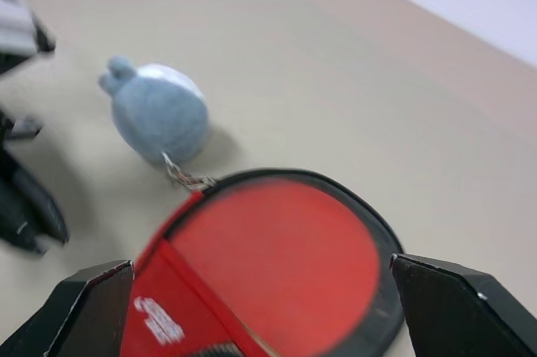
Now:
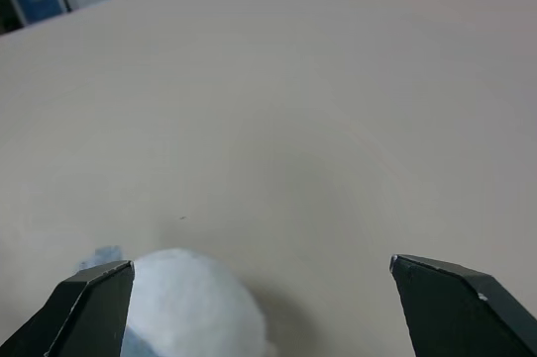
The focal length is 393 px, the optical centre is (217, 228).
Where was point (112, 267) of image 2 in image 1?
on the gripper
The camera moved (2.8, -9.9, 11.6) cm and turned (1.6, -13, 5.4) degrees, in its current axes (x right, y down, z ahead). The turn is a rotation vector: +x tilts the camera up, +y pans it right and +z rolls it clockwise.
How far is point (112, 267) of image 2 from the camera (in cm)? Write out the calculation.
In image 1: it moves with the camera, so can't triangulate
Depth by eye ≈ 9.6 cm
